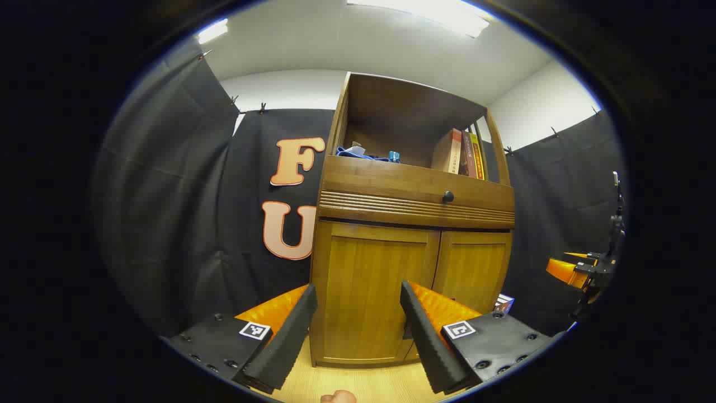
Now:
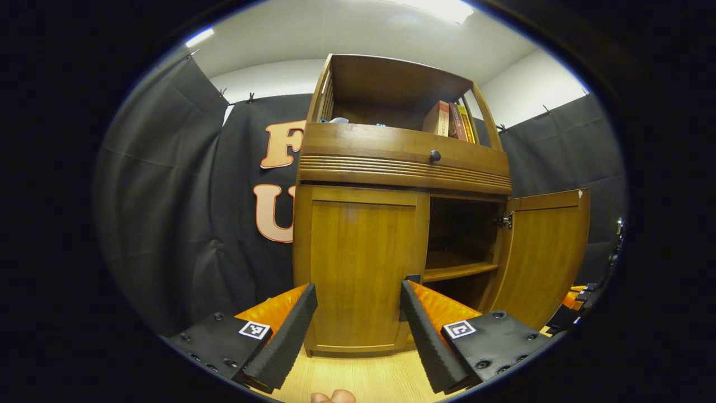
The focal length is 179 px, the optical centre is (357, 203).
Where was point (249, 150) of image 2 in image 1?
[258, 164]
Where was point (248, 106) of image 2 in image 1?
[259, 117]
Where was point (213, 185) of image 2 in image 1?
[222, 197]
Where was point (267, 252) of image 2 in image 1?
[272, 267]
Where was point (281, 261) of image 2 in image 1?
[285, 276]
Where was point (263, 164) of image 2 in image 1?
[272, 181]
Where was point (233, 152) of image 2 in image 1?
[243, 165]
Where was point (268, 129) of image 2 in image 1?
[279, 143]
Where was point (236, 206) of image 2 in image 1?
[243, 219]
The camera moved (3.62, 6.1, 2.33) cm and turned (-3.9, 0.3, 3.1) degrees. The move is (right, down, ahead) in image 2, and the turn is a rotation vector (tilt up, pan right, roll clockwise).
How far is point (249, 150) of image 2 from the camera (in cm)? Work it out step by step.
Match in image 1: (258, 164)
Lens distortion: too large to triangulate
Depth ≈ 83.7 cm
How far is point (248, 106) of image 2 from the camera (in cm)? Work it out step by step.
Match in image 1: (259, 117)
Lens distortion: too large to triangulate
Depth ≈ 86.8 cm
